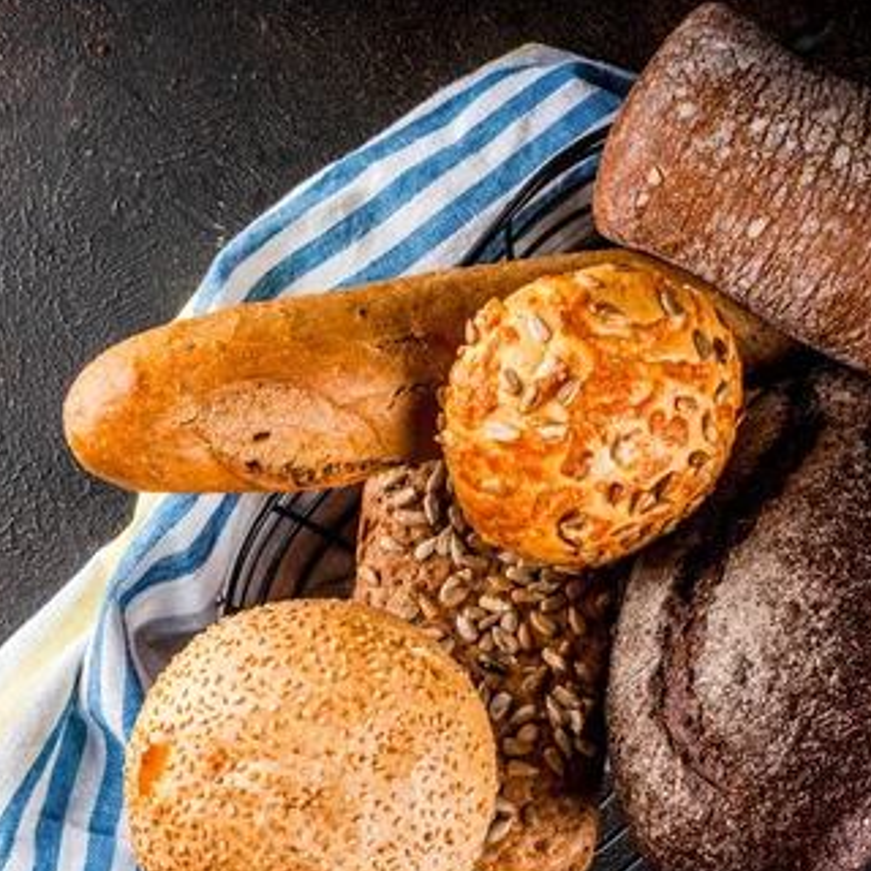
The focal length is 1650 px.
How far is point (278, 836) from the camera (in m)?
0.472
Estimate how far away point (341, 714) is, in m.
0.476
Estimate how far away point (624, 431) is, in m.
0.476
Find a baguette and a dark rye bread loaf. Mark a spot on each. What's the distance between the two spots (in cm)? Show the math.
Baguette: pixel (308, 382), depth ≈ 51.7 cm
Dark rye bread loaf: pixel (798, 651), depth ≈ 49.1 cm
Difference across the image ≈ 16.6 cm
Depth difference = 51.7 − 49.1 = 2.6 cm
Distance = √(difference across the image² + depth difference²) = √(16.6² + 2.6²) = 16.8 cm
